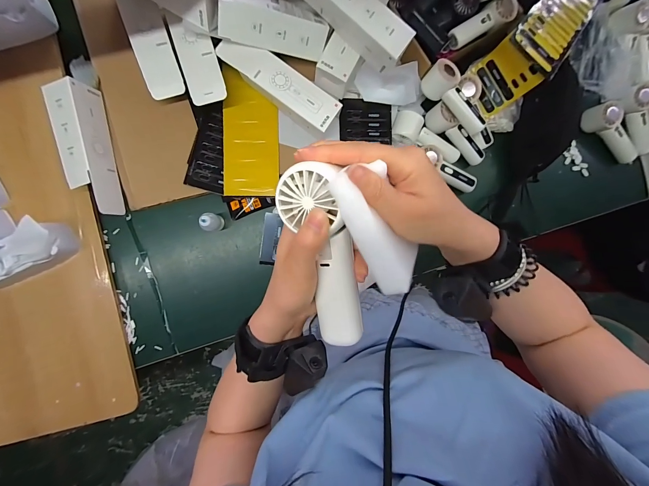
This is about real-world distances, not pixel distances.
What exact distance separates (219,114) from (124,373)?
54.6cm

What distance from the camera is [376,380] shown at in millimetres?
279

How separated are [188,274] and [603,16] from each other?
3.451 feet

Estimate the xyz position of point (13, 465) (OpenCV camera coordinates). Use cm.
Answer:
(-120.4, 86.2, 113.1)

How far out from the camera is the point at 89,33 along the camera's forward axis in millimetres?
563

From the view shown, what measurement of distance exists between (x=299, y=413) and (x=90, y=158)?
0.552 metres

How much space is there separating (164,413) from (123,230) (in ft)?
3.418

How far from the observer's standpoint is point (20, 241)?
1.650 feet

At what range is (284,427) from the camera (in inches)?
10.05

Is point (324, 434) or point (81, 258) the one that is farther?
point (81, 258)

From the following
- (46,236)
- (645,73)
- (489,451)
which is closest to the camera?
(489,451)

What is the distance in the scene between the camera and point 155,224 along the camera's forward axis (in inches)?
23.45

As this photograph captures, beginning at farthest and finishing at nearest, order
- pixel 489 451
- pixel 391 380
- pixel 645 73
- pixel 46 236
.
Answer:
pixel 645 73 → pixel 46 236 → pixel 391 380 → pixel 489 451

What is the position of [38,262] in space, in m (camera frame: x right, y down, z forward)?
(-0.515, 0.035, 0.526)

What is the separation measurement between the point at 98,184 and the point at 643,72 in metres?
1.174

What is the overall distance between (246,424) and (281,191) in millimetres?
251

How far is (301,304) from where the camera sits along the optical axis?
0.778 ft

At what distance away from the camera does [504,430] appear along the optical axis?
0.716 ft

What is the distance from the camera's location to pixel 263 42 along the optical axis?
0.524 metres

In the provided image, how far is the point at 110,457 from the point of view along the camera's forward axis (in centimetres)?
123.7

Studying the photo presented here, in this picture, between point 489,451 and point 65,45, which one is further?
point 65,45

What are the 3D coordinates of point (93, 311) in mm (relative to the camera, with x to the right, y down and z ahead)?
(-455, 134, 575)

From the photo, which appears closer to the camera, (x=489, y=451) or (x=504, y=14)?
(x=489, y=451)
